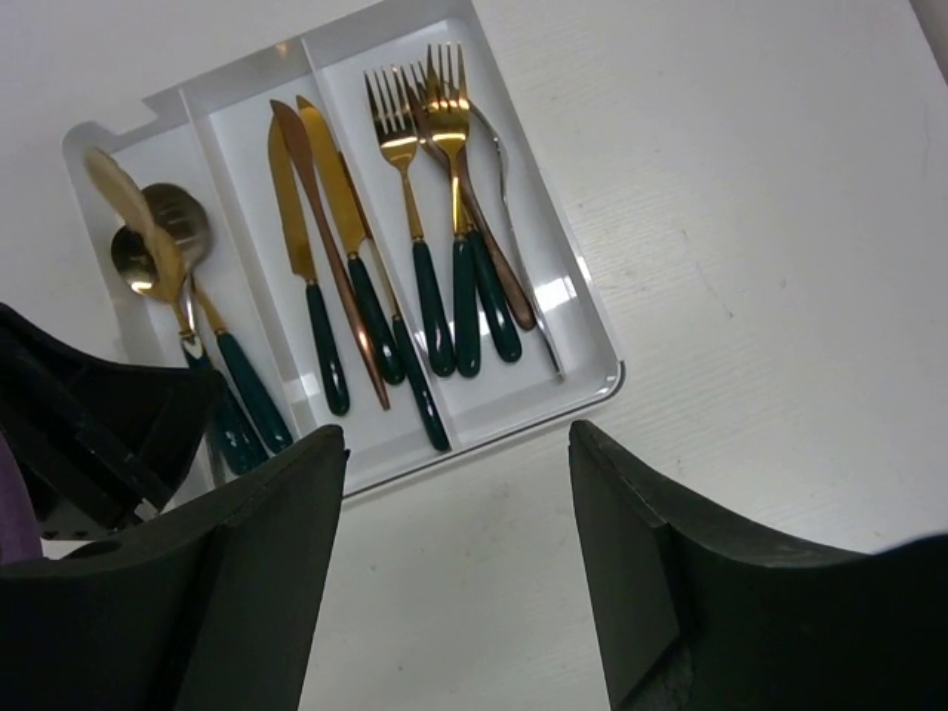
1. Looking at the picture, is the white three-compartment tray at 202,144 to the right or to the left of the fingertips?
left
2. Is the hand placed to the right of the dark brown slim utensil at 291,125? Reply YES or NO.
YES
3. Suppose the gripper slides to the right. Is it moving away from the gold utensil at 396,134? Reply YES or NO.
YES
